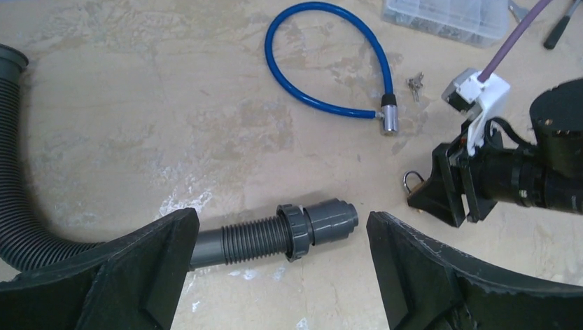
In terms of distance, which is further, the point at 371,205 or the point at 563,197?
the point at 371,205

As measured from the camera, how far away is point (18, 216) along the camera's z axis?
33.4 centimetres

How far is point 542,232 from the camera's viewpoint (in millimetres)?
446

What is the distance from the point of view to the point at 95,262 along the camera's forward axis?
0.264ft

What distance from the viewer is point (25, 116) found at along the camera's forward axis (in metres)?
0.40

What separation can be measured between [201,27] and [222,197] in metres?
0.26

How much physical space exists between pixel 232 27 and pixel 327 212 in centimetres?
31.7

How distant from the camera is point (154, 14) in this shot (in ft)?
1.49

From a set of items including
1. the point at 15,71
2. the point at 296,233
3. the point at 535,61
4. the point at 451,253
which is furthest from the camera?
the point at 535,61

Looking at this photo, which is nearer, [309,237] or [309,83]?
[309,237]

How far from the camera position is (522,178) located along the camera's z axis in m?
0.28

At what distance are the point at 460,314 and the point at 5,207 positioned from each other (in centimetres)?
44.0

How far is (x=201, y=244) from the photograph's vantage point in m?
0.34

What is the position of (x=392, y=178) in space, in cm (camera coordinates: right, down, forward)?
(14.8, 1.9, 43.7)

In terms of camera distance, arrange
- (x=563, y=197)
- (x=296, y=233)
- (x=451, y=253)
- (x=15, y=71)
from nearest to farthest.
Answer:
(x=451, y=253) < (x=563, y=197) < (x=296, y=233) < (x=15, y=71)

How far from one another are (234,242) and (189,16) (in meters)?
0.35

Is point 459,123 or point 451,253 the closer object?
point 451,253

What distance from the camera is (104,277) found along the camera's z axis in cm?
7.6

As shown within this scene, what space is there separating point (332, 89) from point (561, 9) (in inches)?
19.52

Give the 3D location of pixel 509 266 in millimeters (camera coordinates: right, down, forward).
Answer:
(316, 147, 428)

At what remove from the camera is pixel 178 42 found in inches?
17.66

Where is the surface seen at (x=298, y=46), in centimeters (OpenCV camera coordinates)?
(1.1, -18.5, 47.1)

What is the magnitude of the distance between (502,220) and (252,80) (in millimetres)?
429
